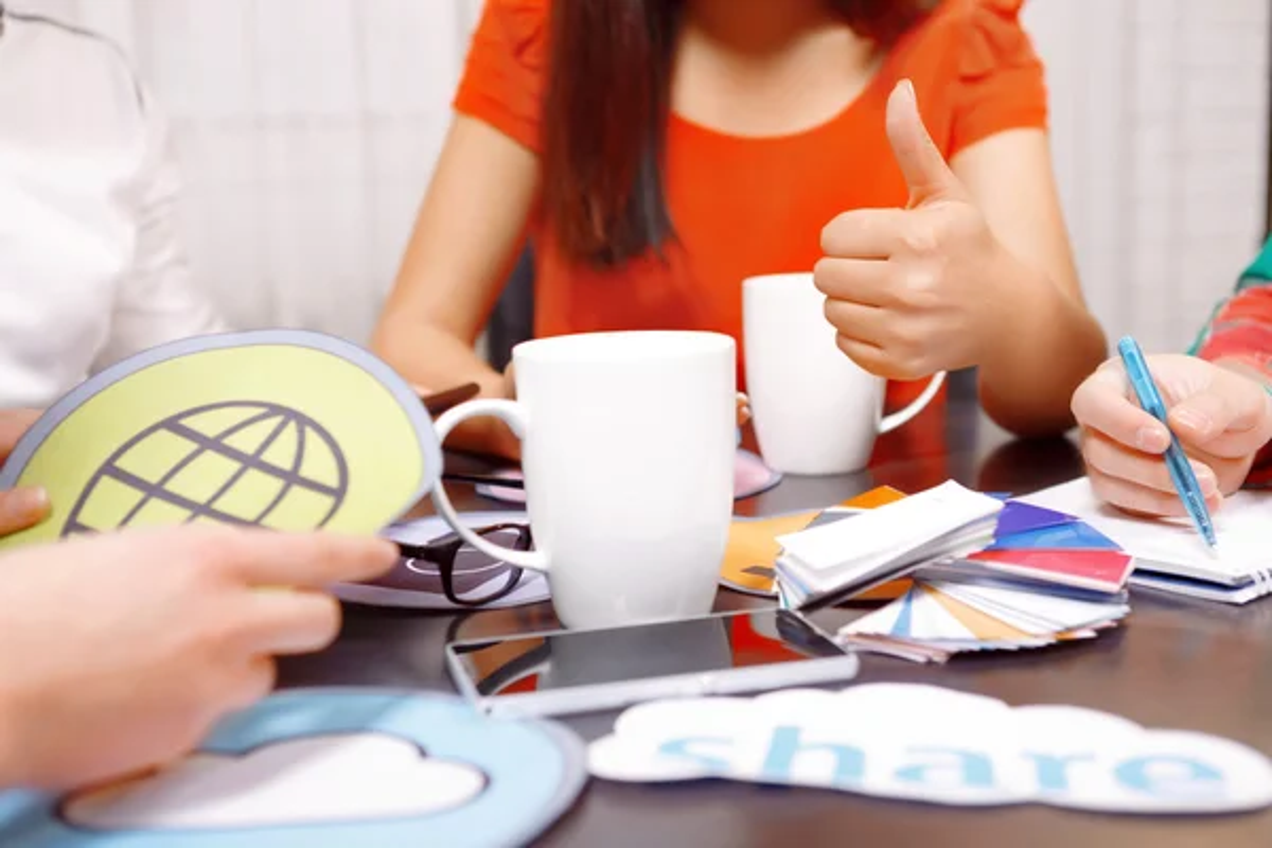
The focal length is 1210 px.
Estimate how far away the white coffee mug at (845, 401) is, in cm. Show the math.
Edges: (744, 374), (946, 374)
Actual size ≈ 14.9 cm
Size in the image = 946 - 744 = 202 px
Distance = focal length × actual size / size in the image = 1210 × 14.9 / 202 = 89.3 cm
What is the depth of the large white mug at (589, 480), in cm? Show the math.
Edges: (432, 491), (733, 491)
Actual size ≈ 13.5 cm
Size in the image = 733 - 432 = 301 px
Distance = focal length × actual size / size in the image = 1210 × 13.5 / 301 = 54.3 cm
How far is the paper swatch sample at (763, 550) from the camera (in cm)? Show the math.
Edges: (736, 591), (903, 581)
Actual size ≈ 9.3 cm
Size in the image = √((903 - 736)² + (591 - 581)²) = 167 px
Distance = focal length × actual size / size in the image = 1210 × 9.3 / 167 = 67.4 cm
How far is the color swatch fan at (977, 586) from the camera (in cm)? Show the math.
Edges: (839, 630), (1126, 590)
Actual size ≈ 13.1 cm
Size in the image = √((1126 - 839)² + (630 - 590)²) = 290 px
Distance = focal length × actual size / size in the image = 1210 × 13.1 / 290 = 54.7 cm
